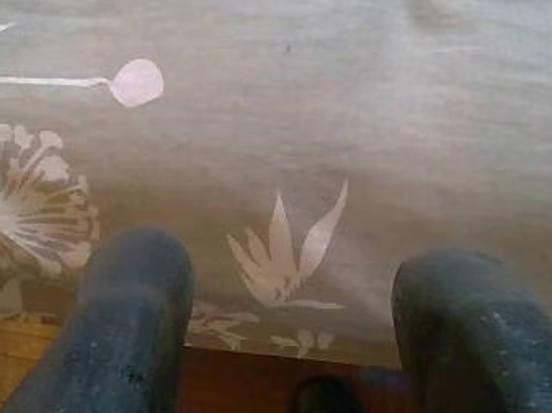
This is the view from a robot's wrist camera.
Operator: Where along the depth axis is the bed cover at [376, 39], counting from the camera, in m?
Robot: Roughly 0.265 metres from the viewpoint.
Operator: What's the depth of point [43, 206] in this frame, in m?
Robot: About 0.273 metres from the camera.
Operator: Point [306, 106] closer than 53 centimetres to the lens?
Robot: yes
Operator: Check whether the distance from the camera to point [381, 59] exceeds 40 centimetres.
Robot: no
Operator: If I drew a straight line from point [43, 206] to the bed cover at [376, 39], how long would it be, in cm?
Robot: Just about 15.2 centimetres.
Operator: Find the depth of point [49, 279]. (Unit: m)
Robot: Estimated at 0.291 metres.
